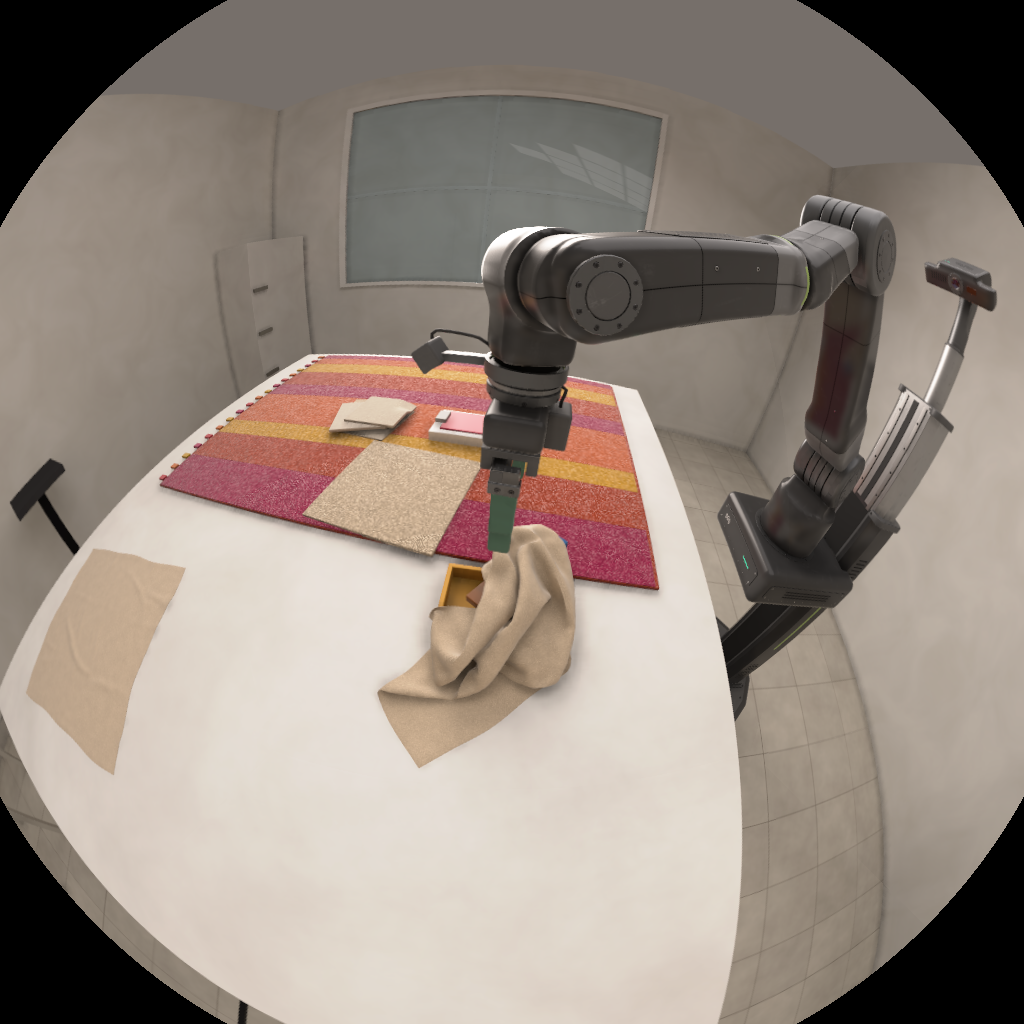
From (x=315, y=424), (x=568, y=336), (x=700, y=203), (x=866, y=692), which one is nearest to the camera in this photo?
(x=568, y=336)

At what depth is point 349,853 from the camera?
9.72 inches

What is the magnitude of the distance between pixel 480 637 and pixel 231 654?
0.414 m

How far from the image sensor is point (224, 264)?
152.7 cm

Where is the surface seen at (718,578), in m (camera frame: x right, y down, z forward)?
(1.084, 0.349, 1.616)

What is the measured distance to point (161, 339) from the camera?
1326 mm

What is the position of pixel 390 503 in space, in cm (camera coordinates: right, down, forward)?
(-24.5, -1.7, 68.4)

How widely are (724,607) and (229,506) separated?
1.958 meters

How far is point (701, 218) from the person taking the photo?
1619mm

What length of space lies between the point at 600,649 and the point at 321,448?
79.7 cm

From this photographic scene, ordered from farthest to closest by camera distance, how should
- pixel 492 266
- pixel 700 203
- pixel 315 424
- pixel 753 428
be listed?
pixel 753 428 → pixel 700 203 → pixel 315 424 → pixel 492 266

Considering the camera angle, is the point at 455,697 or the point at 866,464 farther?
the point at 866,464

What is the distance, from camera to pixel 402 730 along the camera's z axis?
387 mm

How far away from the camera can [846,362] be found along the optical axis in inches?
10.92

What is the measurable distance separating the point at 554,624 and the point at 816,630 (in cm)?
191.0

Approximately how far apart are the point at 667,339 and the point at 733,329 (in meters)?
0.574

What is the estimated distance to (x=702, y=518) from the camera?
6.467 ft

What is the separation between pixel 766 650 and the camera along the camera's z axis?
765mm

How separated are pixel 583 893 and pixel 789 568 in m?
0.627

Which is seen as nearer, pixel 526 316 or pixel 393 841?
pixel 526 316

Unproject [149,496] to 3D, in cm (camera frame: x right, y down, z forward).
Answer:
(-102.1, -4.4, 61.8)

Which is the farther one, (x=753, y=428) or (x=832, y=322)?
(x=753, y=428)

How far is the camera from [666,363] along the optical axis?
2.433 meters
